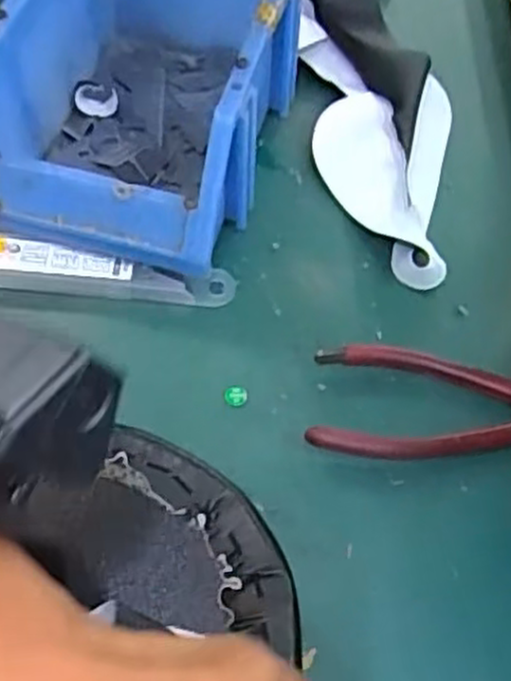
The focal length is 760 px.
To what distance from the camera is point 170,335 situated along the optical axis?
37.6cm

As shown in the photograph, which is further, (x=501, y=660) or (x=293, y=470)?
(x=293, y=470)

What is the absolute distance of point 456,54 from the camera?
1.672 ft

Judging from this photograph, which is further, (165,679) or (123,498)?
(123,498)

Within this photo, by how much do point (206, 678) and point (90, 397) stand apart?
0.073m

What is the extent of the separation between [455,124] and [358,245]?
11.4 centimetres

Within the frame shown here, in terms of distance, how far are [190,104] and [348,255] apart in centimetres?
13.5

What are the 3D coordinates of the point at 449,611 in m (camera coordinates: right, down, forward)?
(0.080, 0.111, 0.296)

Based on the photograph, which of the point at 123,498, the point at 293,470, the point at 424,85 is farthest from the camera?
the point at 424,85

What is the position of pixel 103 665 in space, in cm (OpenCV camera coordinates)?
(-3.6, 7.7, 17.1)

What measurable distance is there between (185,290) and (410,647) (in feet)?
0.649

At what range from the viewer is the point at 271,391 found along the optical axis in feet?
1.171

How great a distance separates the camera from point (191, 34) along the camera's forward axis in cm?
48.1

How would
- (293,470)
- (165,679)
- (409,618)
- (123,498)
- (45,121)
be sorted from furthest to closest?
(45,121)
(293,470)
(409,618)
(123,498)
(165,679)

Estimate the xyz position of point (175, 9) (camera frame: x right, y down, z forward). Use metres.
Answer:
(-0.044, -0.181, 0.473)

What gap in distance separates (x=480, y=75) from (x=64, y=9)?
24.1cm

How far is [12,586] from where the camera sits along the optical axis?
18.2cm

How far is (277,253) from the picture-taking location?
1.328 feet

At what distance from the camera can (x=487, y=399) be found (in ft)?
1.147

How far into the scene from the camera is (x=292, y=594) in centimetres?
25.2

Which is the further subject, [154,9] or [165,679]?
[154,9]

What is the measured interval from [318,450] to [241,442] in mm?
35

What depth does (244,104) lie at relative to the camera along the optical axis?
14.18 inches
